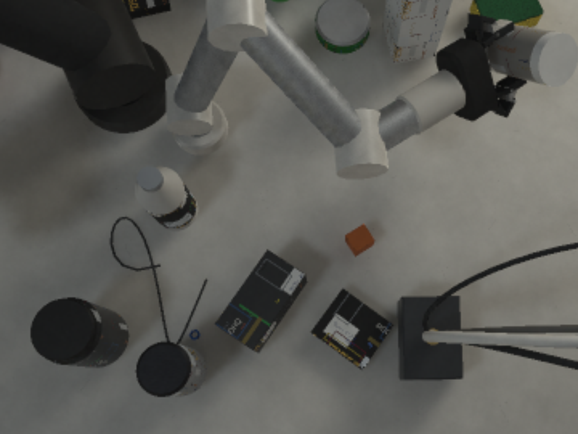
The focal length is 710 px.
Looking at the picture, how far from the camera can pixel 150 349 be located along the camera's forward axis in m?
0.897

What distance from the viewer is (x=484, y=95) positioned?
849mm

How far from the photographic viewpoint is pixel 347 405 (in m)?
0.984

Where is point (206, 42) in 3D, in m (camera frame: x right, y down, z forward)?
(-0.090, -0.192, 0.798)

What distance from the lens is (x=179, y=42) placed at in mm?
1127

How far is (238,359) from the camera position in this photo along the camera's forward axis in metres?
1.008

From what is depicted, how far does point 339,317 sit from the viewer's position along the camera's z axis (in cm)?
98.7

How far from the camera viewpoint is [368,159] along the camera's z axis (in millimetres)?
796

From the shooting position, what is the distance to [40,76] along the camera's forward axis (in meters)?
1.125

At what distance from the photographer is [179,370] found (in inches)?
35.00
